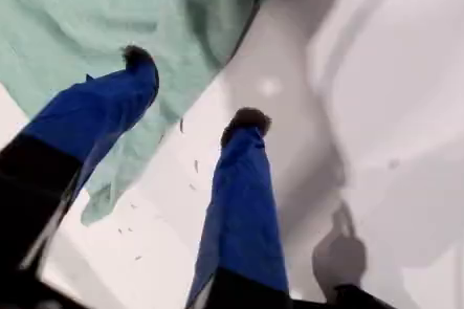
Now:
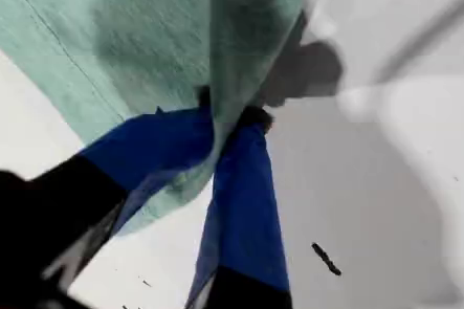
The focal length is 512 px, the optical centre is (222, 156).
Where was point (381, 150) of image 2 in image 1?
[262, 77]
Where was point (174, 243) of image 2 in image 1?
[150, 166]
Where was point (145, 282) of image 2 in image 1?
[131, 205]
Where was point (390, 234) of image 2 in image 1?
[274, 131]
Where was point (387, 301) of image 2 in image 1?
[280, 181]
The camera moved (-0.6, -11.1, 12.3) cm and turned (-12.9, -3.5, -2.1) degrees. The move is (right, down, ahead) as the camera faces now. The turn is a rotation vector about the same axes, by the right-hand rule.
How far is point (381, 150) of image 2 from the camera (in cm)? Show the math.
Same point in image 1: (262, 77)
Lens distortion: small
Corrected for the turn = (262, 77) rotated by (12.9, 3.5, 2.1) degrees = (303, -46)
Parallax in y = -46 - 150 = -196 px
Pixels from centre = -46 - 156 = -202 px
Depth = (focal length * move down - pixels from centre * move ahead) / parallax = (512 * (-11.1) - (-202) * 12.3) / (-196) = (-5683.2 - (-2484.6)) / (-196) = -3198.6 / (-196) = 16.3 cm
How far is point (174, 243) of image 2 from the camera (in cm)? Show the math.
Same point in image 1: (150, 166)
Lens distortion: small
Corrected for the turn = (150, 166) rotated by (12.9, 3.5, 2.1) degrees = (182, 47)
Parallax in y = 47 - 243 = -196 px
Pixels from centre = 47 - 156 = -109 px
Depth = (focal length * move down - pixels from centre * move ahead) / parallax = (512 * (-11.1) - (-109) * 12.3) / (-196) = (-5683.2 - (-1340.7)) / (-196) = -4342.5 / (-196) = 22.2 cm
